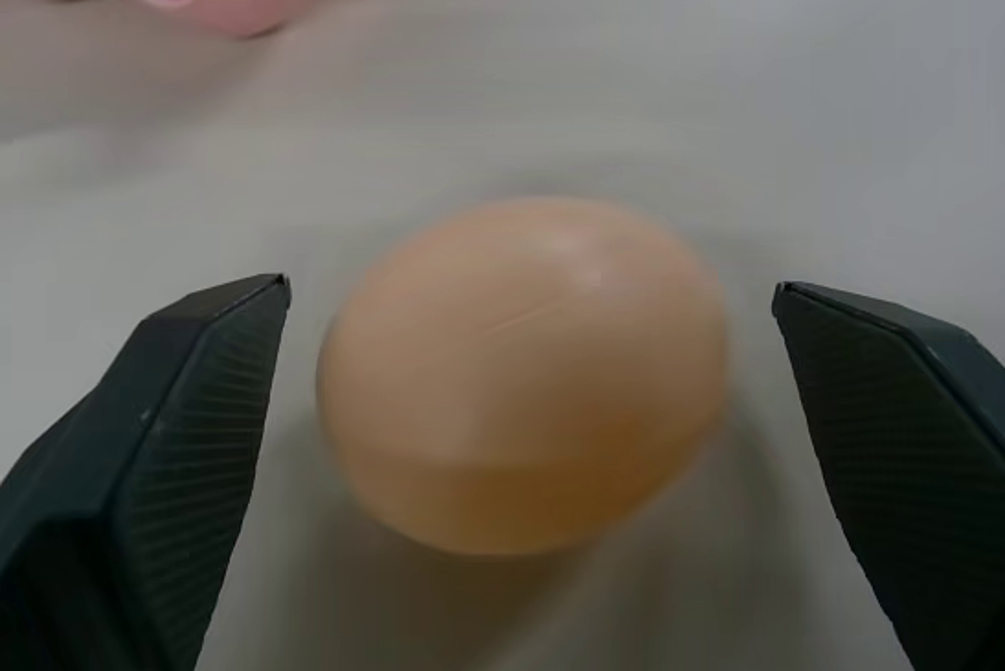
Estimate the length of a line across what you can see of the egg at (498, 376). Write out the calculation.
True span: about 5.0 cm
Edges: (318, 376), (726, 376)
Span in pixels = 726 - 318 = 408 px
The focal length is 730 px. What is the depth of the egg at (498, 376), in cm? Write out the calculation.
Depth = focal length * true span / span in pixels = 730 * 5.0 / 408 = 8.9 cm
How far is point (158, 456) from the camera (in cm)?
6.2
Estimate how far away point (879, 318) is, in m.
0.077
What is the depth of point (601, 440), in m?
0.081
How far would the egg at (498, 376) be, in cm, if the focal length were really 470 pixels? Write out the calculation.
Depth = focal length * true span / span in pixels = 470 * 5.0 / 408 = 5.8 cm
